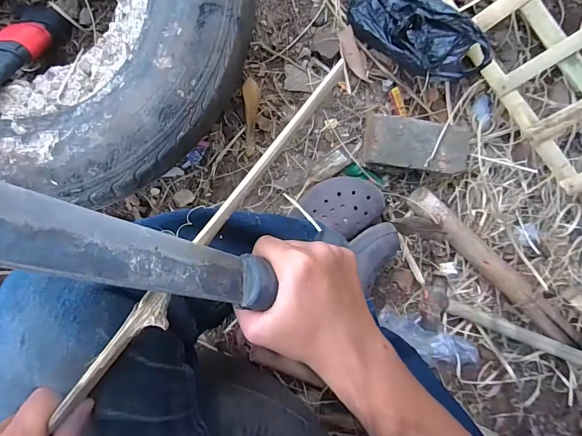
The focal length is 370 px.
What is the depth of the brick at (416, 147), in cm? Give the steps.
Edges: (362, 138), (470, 150)
Real size ≈ 18.7 cm
Size in pixels = √((470 − 362)² + (150 − 138)²) = 109 px
Distance = focal length × real size ÷ size in pixels = 370 × 18.7 ÷ 109 = 63.5 cm
